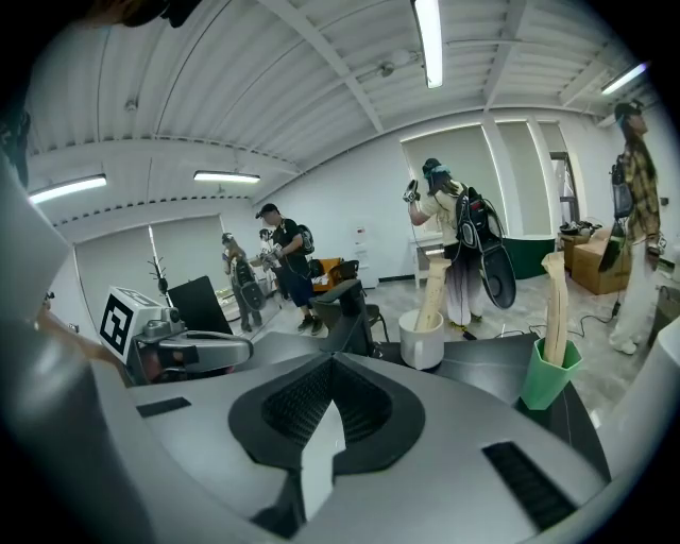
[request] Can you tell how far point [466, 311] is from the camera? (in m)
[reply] 1.20
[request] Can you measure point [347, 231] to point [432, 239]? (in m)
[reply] 1.60
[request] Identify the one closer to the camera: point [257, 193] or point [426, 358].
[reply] point [426, 358]
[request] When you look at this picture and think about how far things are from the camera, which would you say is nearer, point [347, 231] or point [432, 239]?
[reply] point [432, 239]
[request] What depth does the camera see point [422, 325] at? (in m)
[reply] 0.27
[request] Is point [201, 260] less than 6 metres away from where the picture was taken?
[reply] yes
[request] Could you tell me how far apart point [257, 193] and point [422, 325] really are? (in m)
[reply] 4.79
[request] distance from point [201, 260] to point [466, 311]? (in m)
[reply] 4.69
